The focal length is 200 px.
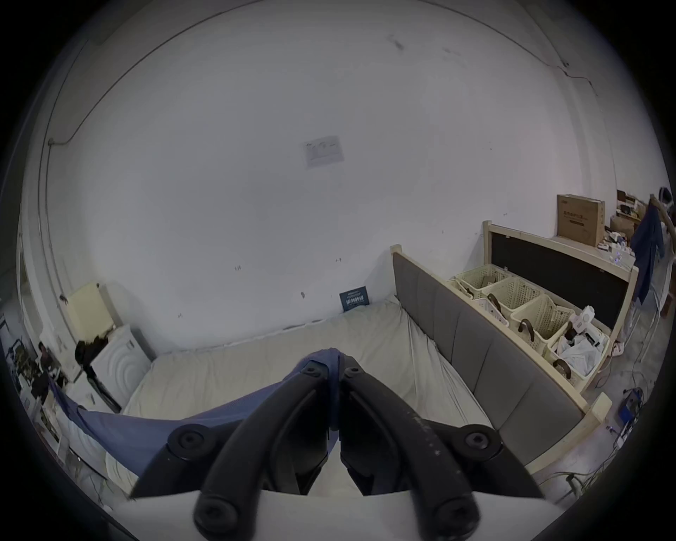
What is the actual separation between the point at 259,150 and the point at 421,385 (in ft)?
4.403

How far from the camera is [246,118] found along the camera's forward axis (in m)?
0.840

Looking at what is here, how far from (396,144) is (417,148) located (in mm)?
142

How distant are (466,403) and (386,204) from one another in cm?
105.3

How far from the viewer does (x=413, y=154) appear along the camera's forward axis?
1.034 m

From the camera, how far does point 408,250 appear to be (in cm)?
122.6

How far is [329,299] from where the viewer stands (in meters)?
1.259

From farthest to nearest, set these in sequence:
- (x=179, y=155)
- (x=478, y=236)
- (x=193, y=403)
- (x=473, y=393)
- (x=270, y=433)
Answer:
(x=478, y=236), (x=179, y=155), (x=193, y=403), (x=473, y=393), (x=270, y=433)

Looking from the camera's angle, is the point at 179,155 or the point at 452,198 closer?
the point at 179,155

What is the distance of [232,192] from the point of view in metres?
0.978

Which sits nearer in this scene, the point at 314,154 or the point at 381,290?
the point at 314,154

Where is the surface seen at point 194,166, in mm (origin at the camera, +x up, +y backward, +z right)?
(621, -880, -856)

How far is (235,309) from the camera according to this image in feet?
3.920

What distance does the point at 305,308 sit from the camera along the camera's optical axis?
125.7 cm

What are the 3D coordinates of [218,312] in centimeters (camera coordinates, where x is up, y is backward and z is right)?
(-28.3, -118.6, -81.4)

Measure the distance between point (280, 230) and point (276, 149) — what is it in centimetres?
46.4

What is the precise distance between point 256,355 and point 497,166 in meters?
2.167

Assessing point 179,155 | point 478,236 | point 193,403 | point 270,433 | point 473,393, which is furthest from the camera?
point 478,236

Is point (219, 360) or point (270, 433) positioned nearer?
point (270, 433)

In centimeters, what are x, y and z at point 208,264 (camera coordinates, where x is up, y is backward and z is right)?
(4.3, -108.4, -81.1)

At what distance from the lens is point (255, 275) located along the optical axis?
114.7 centimetres

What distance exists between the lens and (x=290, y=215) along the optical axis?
1071mm

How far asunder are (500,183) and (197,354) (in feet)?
8.589
